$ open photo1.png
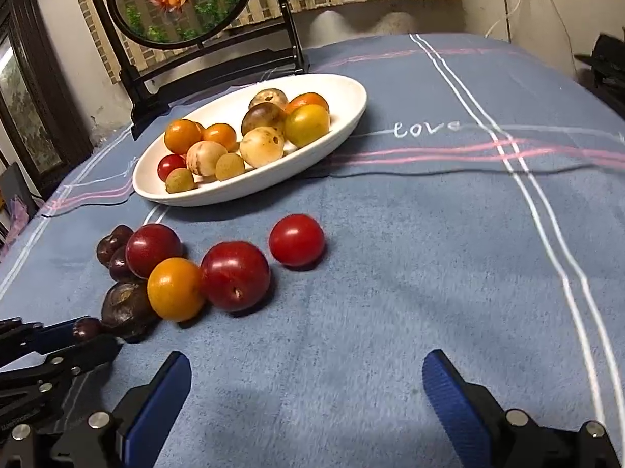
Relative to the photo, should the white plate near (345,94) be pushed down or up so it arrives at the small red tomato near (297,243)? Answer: Down
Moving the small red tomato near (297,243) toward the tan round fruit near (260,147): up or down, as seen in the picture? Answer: Up
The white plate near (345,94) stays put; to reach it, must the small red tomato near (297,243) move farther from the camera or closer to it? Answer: Farther
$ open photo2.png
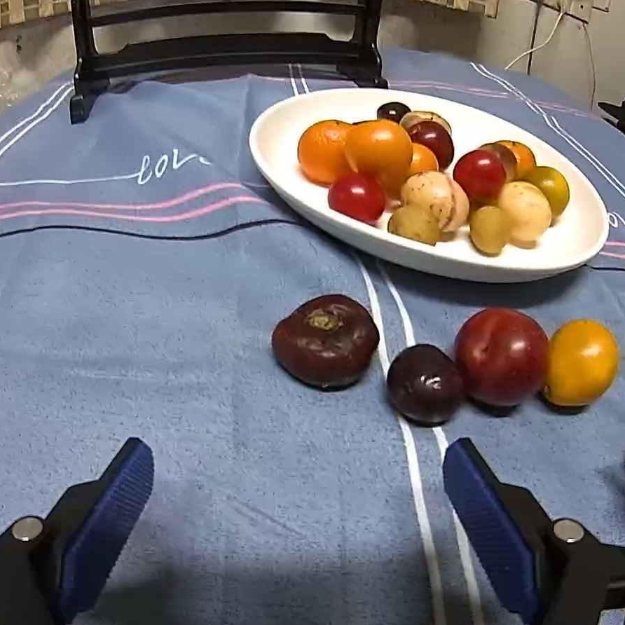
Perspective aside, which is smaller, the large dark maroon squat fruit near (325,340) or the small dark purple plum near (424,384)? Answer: The small dark purple plum
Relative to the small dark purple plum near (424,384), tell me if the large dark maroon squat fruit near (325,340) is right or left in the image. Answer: Left
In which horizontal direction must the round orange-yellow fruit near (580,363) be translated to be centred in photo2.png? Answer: Left
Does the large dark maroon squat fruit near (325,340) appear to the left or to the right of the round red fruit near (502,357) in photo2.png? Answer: Left
